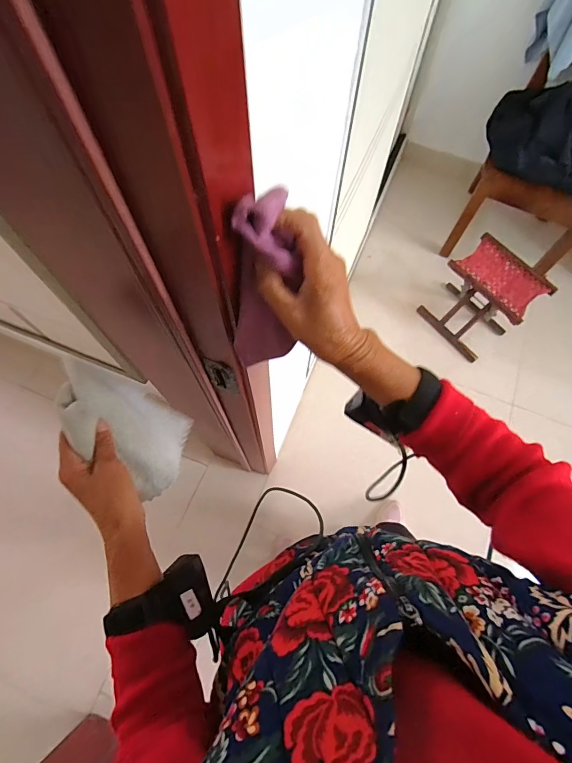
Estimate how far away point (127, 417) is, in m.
0.443
